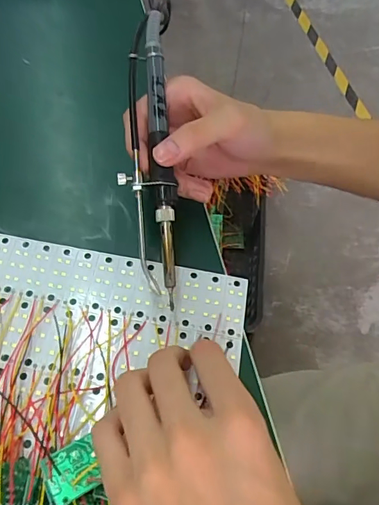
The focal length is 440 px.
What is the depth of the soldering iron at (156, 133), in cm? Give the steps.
Edges: (154, 6), (171, 310)
Real span across the view ~ 21.1 cm
Apparent span = sqrt((171 - 154)**2 + (310 - 6)**2) = 304 px
Depth = focal length * real span / apparent span = 440 * 21.1 / 304 = 30.5 cm
